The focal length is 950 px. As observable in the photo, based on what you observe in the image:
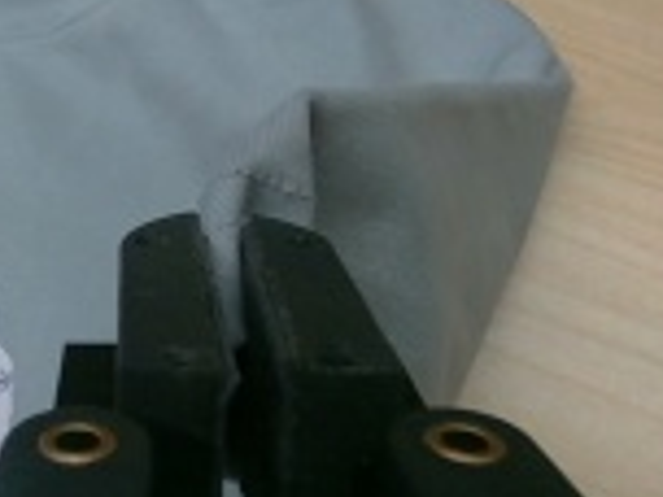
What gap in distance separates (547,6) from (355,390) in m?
0.19

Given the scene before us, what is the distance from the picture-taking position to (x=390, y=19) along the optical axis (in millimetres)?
229

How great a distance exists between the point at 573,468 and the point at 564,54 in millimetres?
100

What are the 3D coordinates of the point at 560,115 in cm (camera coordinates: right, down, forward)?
(5.0, -3.0, 22.9)

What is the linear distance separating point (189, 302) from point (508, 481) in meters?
0.03

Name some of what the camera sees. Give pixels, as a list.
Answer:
- sleeve [429,167]

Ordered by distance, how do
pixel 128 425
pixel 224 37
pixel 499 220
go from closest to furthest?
pixel 128 425
pixel 499 220
pixel 224 37

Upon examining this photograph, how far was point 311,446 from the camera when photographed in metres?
0.08

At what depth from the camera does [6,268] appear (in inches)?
8.27

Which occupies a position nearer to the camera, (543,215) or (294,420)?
(294,420)

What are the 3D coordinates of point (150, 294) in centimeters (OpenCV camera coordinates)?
(-1.8, 0.4, 9.1)

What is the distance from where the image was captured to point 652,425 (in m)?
0.20

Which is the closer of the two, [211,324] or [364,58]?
[211,324]

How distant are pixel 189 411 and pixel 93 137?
6.30 inches

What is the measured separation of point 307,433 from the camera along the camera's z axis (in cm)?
7.9

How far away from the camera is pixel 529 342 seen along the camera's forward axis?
0.21 m

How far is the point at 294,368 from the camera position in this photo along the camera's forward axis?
0.08 meters

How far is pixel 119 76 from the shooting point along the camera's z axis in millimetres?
235
